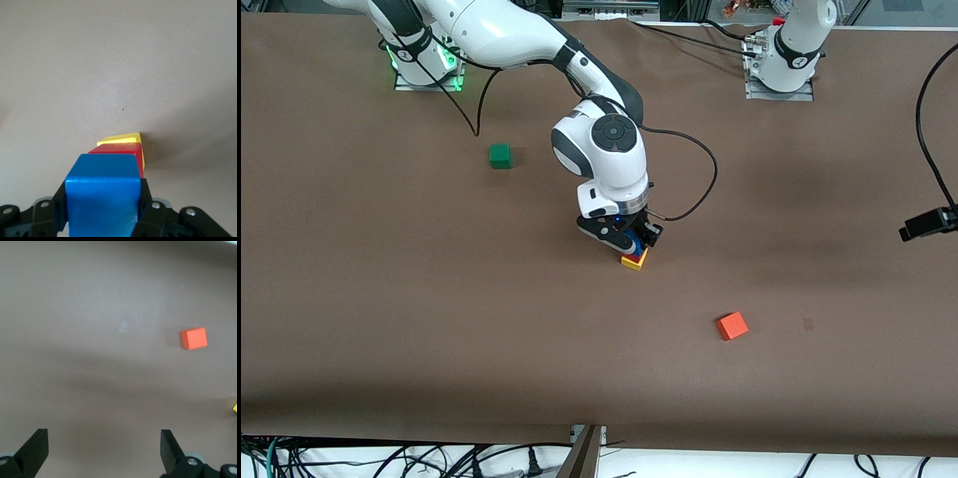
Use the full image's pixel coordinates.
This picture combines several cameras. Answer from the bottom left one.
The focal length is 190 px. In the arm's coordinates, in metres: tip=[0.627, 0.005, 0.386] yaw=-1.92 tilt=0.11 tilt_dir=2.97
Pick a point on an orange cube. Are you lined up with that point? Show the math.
Orange cube: pixel (194, 337)
Where the gripper would land: (110, 355)
Gap right in the image ≈ 0.222 m
Gap up in the image ≈ 0.051 m
Image right, in the arm's axes = (cos(yaw), sin(yaw)) = (cos(-1.92), sin(-1.92)) = (-0.342, -0.940)
Image up, in the arm's axes = (-sin(yaw), cos(yaw)) = (0.940, -0.342)
Move = gap right * image right + gap up * image up = 0.222 * (-0.342, -0.940) + 0.051 * (0.940, -0.342) = (-0.028, -0.226) m
Target = tip + move = (0.627, 0.005) + (-0.028, -0.226) = (0.599, -0.221) m
Length of the move = sqrt((-0.028)^2 + (-0.226)^2) = 0.228 m
Lined up (within 0.02 m)? 0.228 >= 0.02, so no
